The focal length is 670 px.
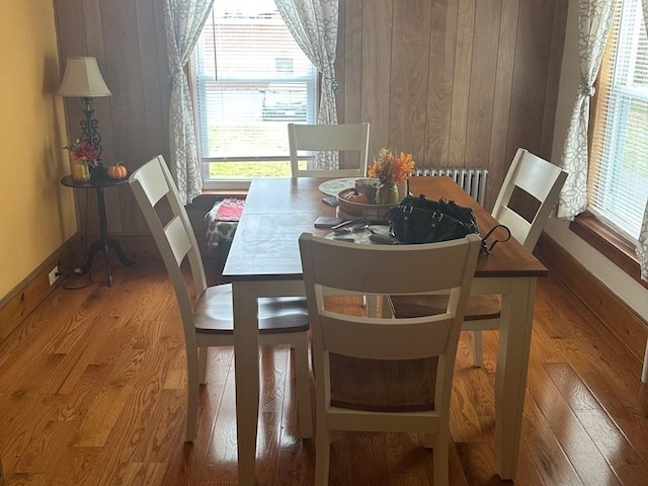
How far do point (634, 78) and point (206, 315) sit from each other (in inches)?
95.0

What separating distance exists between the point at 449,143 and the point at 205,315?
7.79ft

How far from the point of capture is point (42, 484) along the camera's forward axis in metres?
2.16

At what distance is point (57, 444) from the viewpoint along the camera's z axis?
2365 mm

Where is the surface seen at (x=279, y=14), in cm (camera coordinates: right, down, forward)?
(-26, -135, 397)

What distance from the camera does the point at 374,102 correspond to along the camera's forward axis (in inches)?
162

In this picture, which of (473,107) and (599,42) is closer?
(599,42)

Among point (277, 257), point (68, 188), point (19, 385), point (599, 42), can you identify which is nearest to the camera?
point (277, 257)

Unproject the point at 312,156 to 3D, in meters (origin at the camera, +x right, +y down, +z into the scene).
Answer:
(-0.07, -0.54, 4.22)

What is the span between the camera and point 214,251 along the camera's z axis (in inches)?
152

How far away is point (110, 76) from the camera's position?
13.1 ft

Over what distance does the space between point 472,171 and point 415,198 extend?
2.13 meters

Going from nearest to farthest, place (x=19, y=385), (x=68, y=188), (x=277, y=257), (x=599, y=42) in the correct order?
(x=277, y=257) → (x=19, y=385) → (x=599, y=42) → (x=68, y=188)

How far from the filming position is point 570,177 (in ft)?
12.0

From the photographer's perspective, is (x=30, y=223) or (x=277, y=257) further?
(x=30, y=223)

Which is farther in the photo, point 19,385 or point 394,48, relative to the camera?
point 394,48

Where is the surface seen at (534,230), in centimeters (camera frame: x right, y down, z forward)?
(73, -4, 235)

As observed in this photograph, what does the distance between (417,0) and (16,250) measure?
2.61 metres

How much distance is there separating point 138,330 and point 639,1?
2.91m

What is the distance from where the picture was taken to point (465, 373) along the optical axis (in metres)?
2.86

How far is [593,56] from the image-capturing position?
11.4ft

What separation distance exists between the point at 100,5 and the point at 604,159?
2942mm

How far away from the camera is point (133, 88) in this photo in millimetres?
4020
